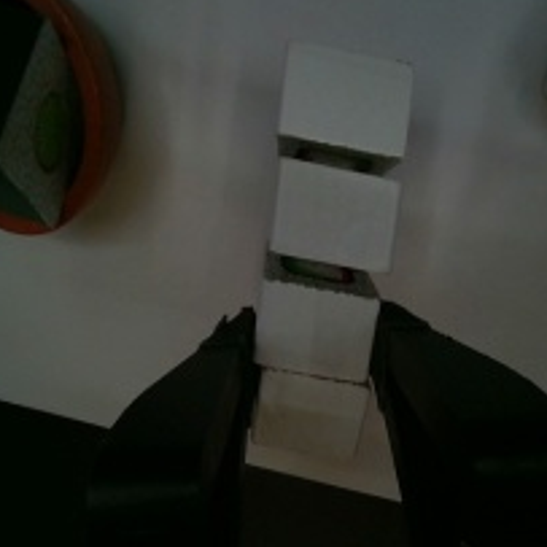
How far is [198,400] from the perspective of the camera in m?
0.087

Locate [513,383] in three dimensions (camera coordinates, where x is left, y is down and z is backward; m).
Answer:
(-0.049, 0.017, -0.084)

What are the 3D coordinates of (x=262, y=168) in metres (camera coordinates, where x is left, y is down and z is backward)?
(0.005, -0.038, -0.206)

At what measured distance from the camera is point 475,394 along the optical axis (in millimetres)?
82

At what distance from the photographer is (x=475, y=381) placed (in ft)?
0.283

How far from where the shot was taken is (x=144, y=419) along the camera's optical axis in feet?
0.266

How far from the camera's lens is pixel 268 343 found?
12.5cm

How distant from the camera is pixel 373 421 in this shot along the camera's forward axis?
0.242 meters

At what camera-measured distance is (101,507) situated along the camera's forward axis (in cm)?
7.1

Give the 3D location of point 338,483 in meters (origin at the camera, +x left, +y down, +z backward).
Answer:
(-0.040, 0.096, -0.257)

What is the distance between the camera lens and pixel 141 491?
0.071 metres

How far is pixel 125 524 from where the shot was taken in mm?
71
